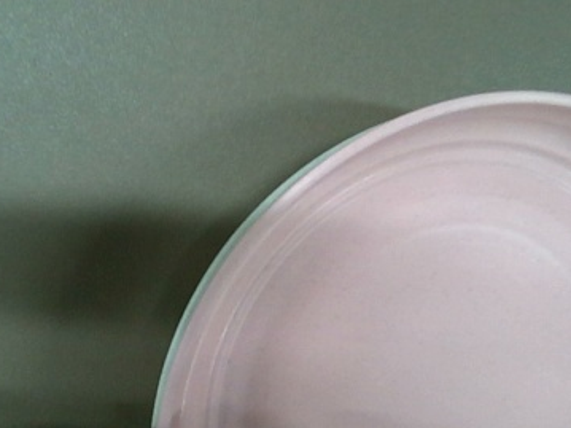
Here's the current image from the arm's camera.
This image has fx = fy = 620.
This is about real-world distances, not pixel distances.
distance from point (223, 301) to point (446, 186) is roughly 8 cm
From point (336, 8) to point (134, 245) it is 9 cm.
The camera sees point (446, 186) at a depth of 19 cm.
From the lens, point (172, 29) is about 17 cm away.
